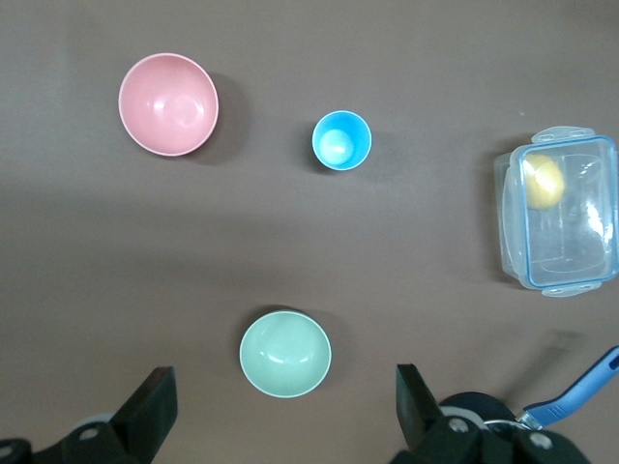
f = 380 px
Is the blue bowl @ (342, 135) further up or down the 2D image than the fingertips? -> Up
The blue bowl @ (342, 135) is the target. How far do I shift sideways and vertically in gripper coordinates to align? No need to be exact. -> Right: 6 centimeters and up: 16 centimeters
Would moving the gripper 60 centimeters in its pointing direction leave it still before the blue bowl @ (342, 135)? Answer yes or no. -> No
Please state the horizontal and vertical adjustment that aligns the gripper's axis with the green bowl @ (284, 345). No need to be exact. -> Left: 3 centimeters and down: 17 centimeters
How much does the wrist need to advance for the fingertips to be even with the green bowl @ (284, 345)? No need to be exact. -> 42 centimeters
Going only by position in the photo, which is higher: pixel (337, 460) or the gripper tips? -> The gripper tips
